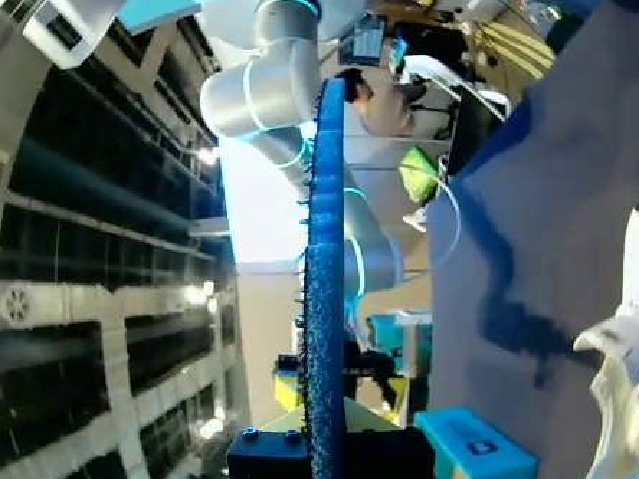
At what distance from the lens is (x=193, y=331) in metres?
5.50

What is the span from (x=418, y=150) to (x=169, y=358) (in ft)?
16.78

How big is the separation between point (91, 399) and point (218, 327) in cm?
367.9

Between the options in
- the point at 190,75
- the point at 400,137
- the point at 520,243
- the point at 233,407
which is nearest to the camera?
the point at 520,243

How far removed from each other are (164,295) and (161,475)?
3305 mm

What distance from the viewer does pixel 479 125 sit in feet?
3.23

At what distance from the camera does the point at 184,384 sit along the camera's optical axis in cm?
495.9

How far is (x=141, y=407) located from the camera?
3715 mm

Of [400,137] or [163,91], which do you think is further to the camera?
[163,91]

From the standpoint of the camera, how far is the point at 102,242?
356.7 centimetres

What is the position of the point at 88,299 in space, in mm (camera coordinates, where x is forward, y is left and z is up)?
(3196, 3143, -678)

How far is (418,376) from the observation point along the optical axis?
5.681 feet

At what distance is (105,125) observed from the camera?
353.3 cm

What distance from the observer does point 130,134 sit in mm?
4056

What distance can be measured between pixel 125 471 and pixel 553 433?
205.53 inches

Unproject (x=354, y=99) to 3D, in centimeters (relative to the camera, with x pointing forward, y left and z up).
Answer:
(182.4, -21.7, 91.3)

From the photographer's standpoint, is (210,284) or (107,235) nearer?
(107,235)
